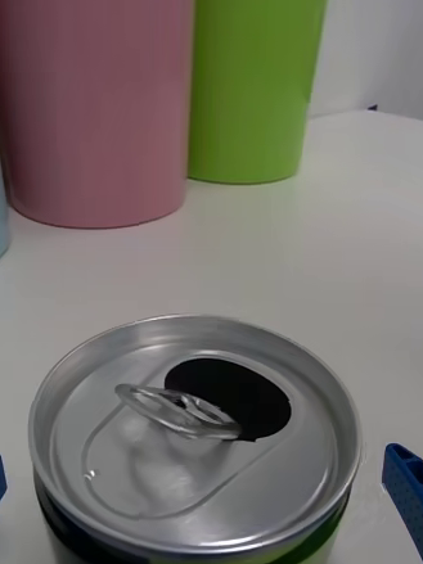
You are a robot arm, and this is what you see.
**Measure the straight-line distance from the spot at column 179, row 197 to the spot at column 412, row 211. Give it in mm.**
205 millimeters

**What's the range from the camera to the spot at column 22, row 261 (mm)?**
338 millimeters

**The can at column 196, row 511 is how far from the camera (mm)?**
65 millimeters

